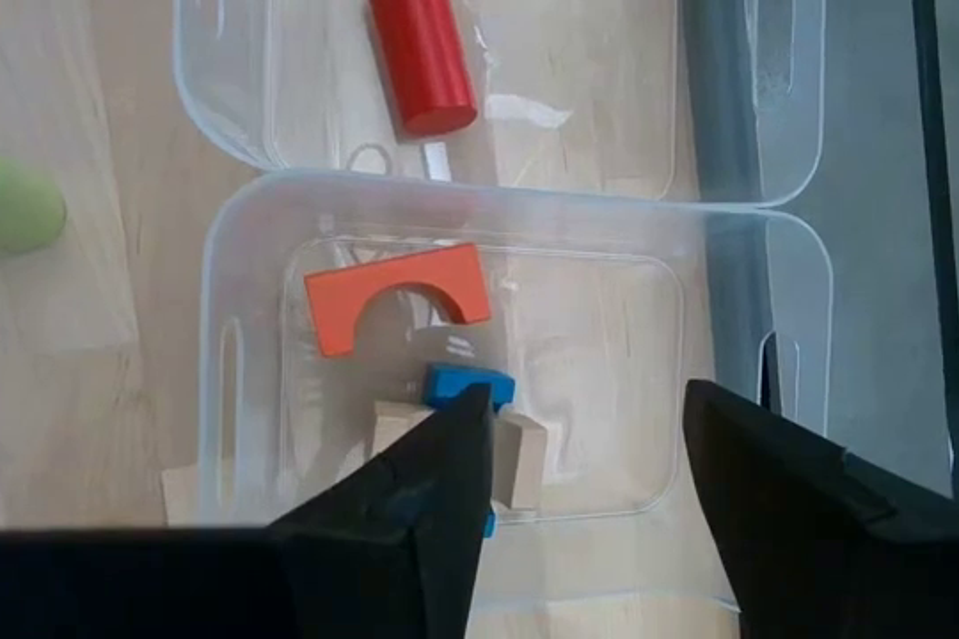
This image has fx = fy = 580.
In image terms, the vertical direction the orange arch must move to reach the red cylinder is up.
The gripper backs away from the red cylinder by moving to the right.
In the image, the sideways direction away from the orange arch for the gripper is right.
